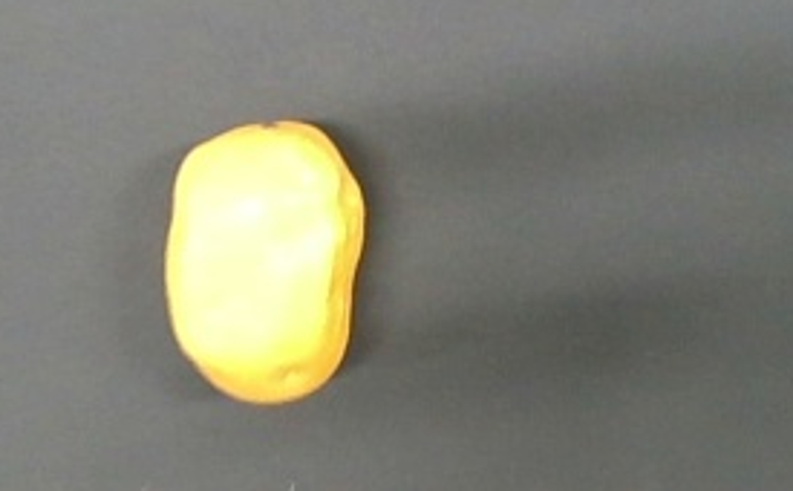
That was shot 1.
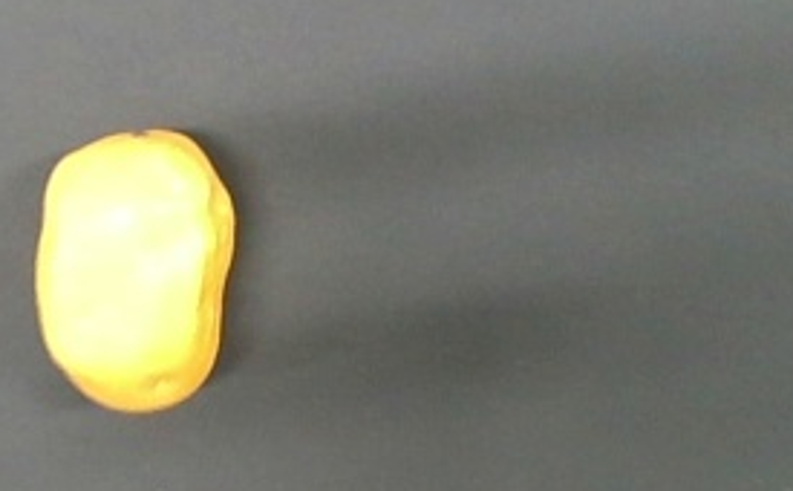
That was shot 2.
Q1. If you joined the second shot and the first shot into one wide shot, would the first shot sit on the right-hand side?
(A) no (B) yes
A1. A

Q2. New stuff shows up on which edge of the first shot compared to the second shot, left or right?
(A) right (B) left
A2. B

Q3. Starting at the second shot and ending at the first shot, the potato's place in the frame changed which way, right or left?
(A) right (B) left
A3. A

